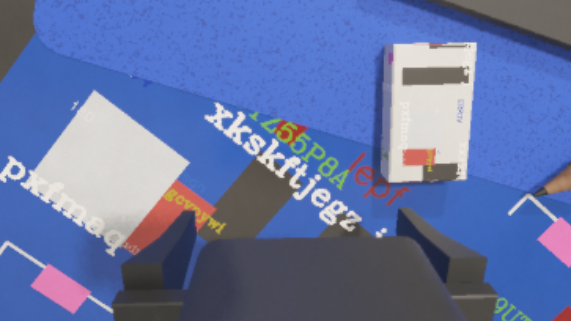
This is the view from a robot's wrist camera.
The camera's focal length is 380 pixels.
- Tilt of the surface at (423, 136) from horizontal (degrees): 0 degrees
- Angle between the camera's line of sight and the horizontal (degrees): 73 degrees
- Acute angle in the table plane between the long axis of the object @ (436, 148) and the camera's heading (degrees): 1 degree
